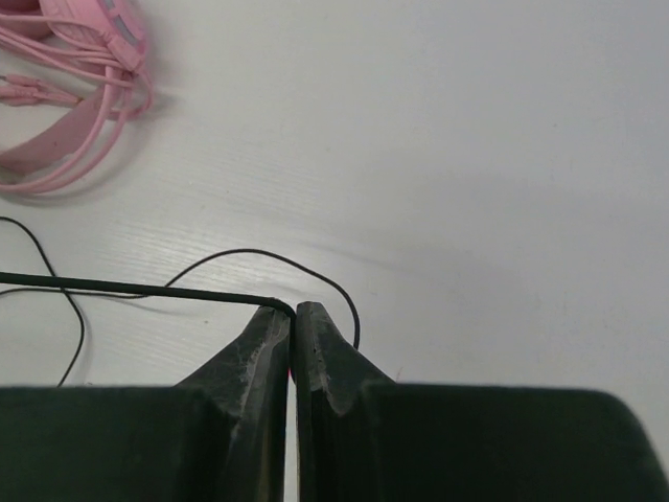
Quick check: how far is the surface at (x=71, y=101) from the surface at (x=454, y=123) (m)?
0.332 m

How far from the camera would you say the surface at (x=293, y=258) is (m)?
0.365 m

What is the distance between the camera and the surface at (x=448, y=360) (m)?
0.357 m

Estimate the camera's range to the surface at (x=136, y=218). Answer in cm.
36.4 cm

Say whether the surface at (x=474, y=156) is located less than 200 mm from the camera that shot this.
No

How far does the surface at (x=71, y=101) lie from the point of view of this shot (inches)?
14.7 in

